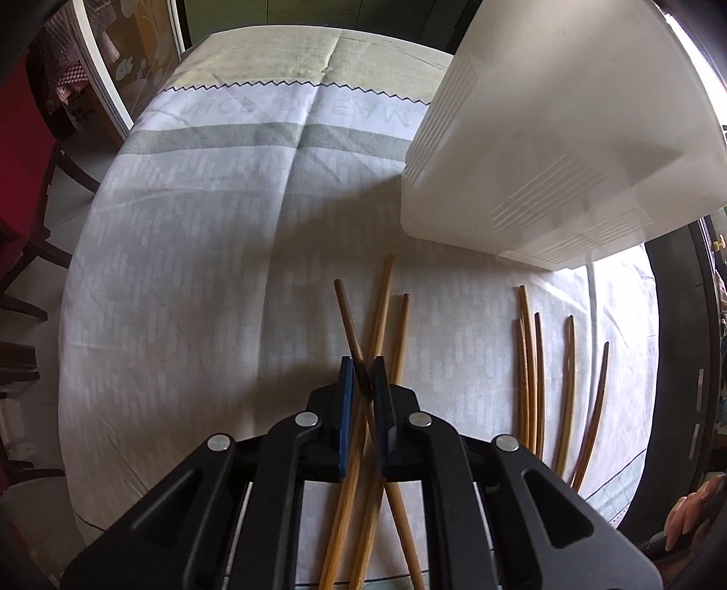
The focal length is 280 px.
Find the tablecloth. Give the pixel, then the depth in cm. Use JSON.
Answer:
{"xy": [205, 254], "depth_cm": 13.0}

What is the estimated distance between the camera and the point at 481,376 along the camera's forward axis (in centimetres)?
14.5

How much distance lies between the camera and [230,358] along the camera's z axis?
12.3 centimetres

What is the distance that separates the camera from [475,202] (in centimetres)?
10.6

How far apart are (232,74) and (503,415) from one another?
1.063 ft

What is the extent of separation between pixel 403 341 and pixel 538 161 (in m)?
0.102

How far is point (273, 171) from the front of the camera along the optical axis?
14.7 centimetres

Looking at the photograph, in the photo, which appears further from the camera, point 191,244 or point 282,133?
point 282,133

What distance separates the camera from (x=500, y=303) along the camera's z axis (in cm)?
15.7

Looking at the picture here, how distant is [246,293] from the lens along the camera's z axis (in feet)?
0.429

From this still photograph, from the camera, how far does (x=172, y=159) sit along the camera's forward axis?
0.136 m

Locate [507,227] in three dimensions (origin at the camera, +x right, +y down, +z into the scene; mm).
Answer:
(71, -34, 121)

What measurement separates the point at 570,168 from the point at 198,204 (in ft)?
0.584

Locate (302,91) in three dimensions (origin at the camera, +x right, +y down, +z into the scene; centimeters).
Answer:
(-4.4, -15.4, 16.5)

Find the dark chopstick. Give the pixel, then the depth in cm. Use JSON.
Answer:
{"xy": [349, 323], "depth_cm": 13.4}

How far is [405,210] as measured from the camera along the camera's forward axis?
0.464 feet

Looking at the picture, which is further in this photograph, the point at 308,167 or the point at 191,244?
the point at 308,167
